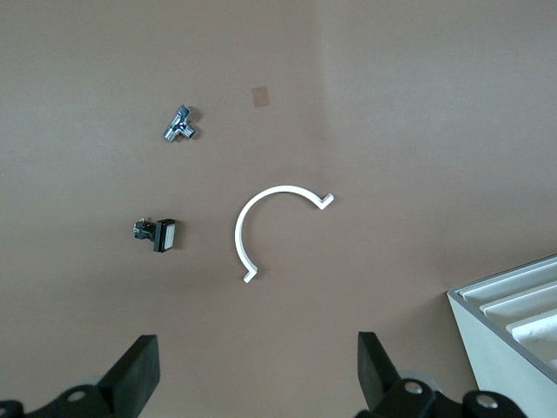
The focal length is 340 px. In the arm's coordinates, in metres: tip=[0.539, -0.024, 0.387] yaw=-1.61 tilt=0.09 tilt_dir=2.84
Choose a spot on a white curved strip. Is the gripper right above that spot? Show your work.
White curved strip: at (241, 222)
Where the gripper would land: (280, 209)
Gap right in the picture: about -0.062 m
Gap up in the picture: about -0.018 m
Picture right, in the arm's axes = (cos(yaw), sin(yaw)) = (cos(-1.61), sin(-1.61)) = (-0.039, -0.999)
Picture up, in the arm's axes = (-sin(yaw), cos(yaw)) = (0.999, -0.039)
Move = gap right * picture right + gap up * picture up = -0.062 * (-0.039, -0.999) + (-0.018) * (0.999, -0.039) = (-0.016, 0.063) m
Goal = tip + move = (0.539, -0.024) + (-0.016, 0.063) = (0.523, 0.039) m
Length of the move = sqrt((-0.016)^2 + 0.063^2) = 0.065 m
Lined up (within 0.02 m)? 0.065 >= 0.02, so no
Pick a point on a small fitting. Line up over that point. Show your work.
Small fitting: at (180, 124)
Where the gripper would land: (280, 209)
Gap right in the picture: about -0.150 m
Gap up in the picture: about 0.135 m
Picture right, in the arm's axes = (cos(yaw), sin(yaw)) = (cos(-1.61), sin(-1.61)) = (-0.039, -0.999)
Picture up, in the arm's axes = (-sin(yaw), cos(yaw)) = (0.999, -0.039)
Move = gap right * picture right + gap up * picture up = -0.150 * (-0.039, -0.999) + 0.135 * (0.999, -0.039) = (0.141, 0.145) m
Goal = tip + move = (0.539, -0.024) + (0.141, 0.145) = (0.680, 0.121) m
Length of the move = sqrt(0.141^2 + 0.145^2) = 0.202 m
Lined up already (within 0.02 m)? 0.202 >= 0.02, so no
